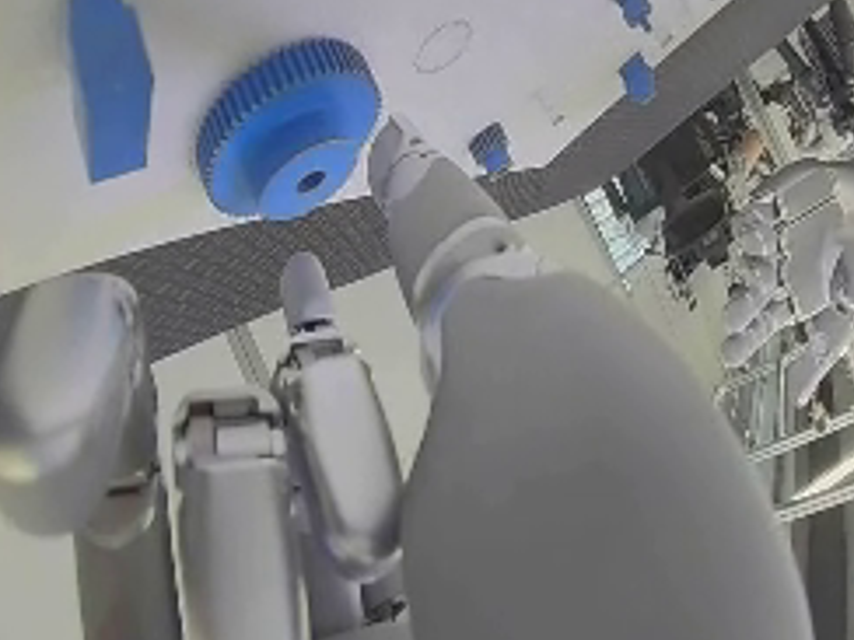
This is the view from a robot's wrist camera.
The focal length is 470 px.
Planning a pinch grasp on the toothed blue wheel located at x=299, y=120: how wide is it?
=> around 0.054 metres
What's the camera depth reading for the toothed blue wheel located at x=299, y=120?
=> around 0.125 metres
